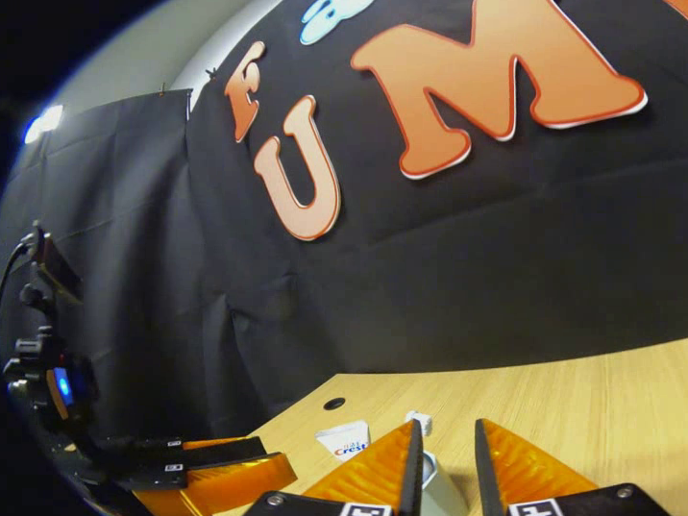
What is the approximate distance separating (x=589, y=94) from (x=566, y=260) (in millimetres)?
248

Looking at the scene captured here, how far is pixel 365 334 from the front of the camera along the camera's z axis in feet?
2.06

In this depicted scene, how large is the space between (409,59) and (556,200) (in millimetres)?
316

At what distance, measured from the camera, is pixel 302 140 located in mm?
575

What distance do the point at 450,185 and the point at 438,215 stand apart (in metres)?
0.05

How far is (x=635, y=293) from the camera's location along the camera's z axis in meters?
0.26

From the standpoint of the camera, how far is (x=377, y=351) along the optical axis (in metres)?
0.63

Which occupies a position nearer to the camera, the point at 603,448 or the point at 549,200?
the point at 603,448

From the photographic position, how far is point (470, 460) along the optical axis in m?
0.25

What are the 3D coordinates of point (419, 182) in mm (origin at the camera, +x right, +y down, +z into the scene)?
(103, -126, 425)

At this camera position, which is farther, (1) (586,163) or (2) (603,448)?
(1) (586,163)

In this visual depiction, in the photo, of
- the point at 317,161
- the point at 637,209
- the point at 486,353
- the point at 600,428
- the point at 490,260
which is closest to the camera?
the point at 600,428

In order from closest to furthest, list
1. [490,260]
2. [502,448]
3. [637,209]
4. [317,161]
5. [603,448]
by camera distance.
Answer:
[502,448], [603,448], [637,209], [490,260], [317,161]

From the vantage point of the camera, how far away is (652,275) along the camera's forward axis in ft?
0.76

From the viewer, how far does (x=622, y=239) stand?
254 mm

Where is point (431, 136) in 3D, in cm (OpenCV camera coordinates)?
(10.8, -19.2, 38.3)

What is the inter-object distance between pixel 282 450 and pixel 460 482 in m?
0.34

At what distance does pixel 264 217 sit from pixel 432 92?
1.671 ft

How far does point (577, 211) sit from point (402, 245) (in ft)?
0.90

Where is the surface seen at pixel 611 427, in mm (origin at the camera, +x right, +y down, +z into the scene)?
(258, 197, 176)

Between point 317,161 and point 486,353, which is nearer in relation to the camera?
point 486,353

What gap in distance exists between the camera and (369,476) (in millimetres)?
87

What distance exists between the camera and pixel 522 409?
0.30 m
